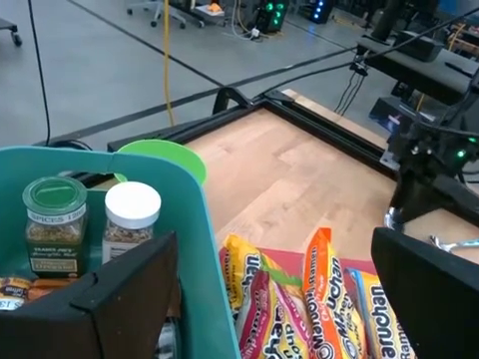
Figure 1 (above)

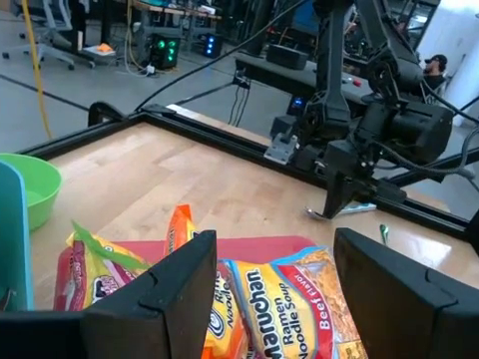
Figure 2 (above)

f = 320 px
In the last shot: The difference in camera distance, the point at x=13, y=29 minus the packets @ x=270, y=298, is 168.0 inches.
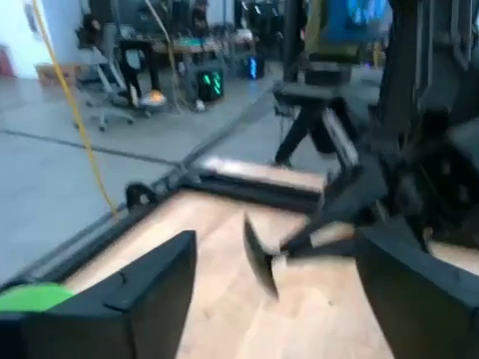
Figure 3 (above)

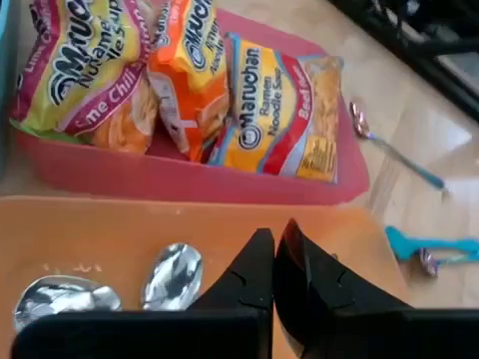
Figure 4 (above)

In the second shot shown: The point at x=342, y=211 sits 22.9 inches from the camera.
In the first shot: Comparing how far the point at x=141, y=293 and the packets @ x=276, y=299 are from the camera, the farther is the packets @ x=276, y=299.
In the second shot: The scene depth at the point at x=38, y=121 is 96.4 inches.
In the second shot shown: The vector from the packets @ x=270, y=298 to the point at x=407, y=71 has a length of 16.1 inches.
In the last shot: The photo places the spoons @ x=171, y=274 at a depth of 8.1 inches.
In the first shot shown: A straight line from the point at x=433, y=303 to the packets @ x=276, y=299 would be 5.6 inches long.
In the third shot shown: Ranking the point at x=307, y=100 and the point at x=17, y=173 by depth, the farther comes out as the point at x=17, y=173.
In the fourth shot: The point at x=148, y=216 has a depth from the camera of 7.6 inches.
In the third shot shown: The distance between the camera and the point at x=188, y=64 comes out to 189.0 inches.
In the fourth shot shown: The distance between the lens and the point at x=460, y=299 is 13.2 inches.
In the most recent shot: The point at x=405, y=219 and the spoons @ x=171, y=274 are 11.1 inches apart.
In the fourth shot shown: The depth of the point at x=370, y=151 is 15.9 inches.
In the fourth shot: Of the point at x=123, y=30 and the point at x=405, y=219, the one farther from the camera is the point at x=405, y=219.
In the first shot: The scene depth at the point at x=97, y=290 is 2.6 inches.
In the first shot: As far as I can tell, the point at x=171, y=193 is 12.1 inches from the camera.
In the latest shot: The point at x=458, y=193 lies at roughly 17.3 inches from the camera.
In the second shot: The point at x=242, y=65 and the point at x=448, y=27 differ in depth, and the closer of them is the point at x=242, y=65.
